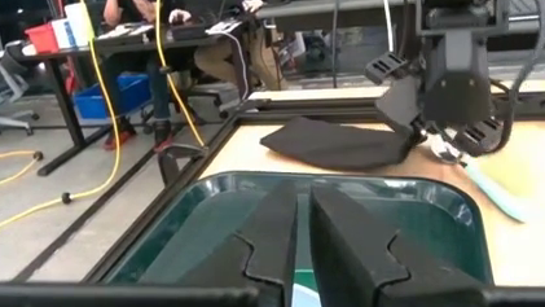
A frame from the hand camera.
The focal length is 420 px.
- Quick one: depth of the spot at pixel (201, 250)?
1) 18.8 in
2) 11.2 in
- 1
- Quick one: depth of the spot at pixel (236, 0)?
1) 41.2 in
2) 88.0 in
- 2
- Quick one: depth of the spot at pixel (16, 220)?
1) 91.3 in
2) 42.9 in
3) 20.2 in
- 1
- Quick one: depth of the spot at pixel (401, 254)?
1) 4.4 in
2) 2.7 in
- 2
